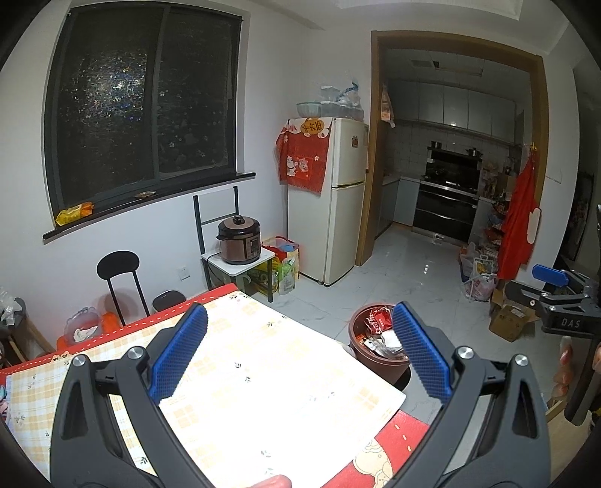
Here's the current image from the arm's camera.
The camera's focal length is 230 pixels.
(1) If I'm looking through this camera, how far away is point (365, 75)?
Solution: about 1.58m
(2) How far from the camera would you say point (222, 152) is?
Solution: about 1.65m
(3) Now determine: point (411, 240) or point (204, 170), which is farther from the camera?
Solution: point (411, 240)
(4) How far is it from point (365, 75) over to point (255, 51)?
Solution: about 0.94m
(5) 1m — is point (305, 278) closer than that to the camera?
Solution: no
